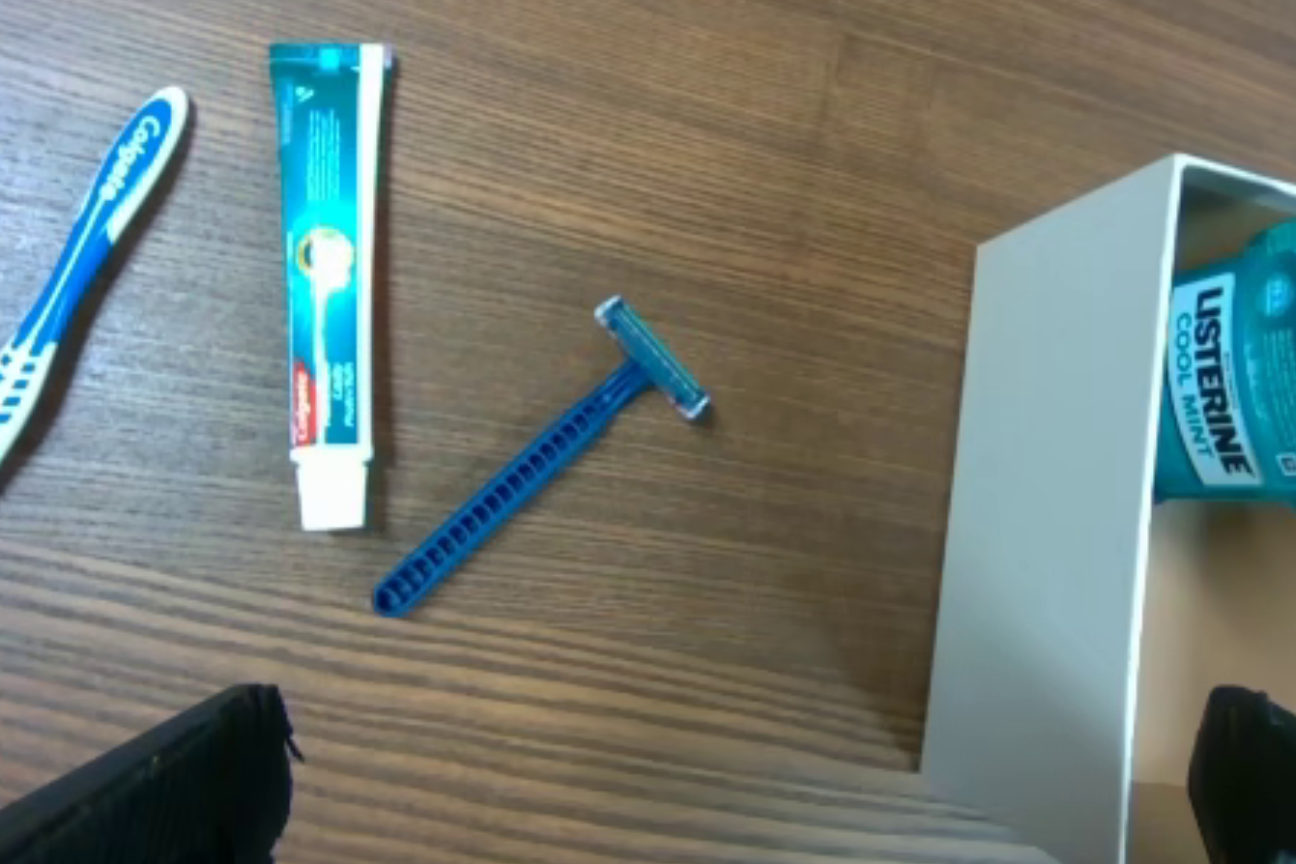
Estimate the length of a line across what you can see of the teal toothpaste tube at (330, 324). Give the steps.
Real span ≈ 14.2 cm
Edge pixels: (330, 44), (330, 529)
Span in pixels = 529 - 44 = 485 px
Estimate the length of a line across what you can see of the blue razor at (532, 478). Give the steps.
Real span ≈ 11.0 cm
Edge pixels: (394, 617), (665, 346)
Span in pixels = sqrt((665 - 394)^2 + (617 - 346)^2) = 383 px
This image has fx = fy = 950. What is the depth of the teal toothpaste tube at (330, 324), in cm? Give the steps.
Distance from the camera = focal length * real span / span in pixels = 950 * 14.2 / 485 = 27.8 cm
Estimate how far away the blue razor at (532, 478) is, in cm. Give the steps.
Distance from the camera = focal length * real span / span in pixels = 950 * 11.0 / 383 = 27.3 cm
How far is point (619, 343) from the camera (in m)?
0.299
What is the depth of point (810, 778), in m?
0.303
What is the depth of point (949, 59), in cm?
34.4
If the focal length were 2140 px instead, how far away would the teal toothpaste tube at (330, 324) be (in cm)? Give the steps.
Distance from the camera = focal length * real span / span in pixels = 2140 * 14.2 / 485 = 62.7 cm
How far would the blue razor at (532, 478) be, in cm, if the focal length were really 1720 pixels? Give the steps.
Distance from the camera = focal length * real span / span in pixels = 1720 * 11.0 / 383 = 49.4 cm
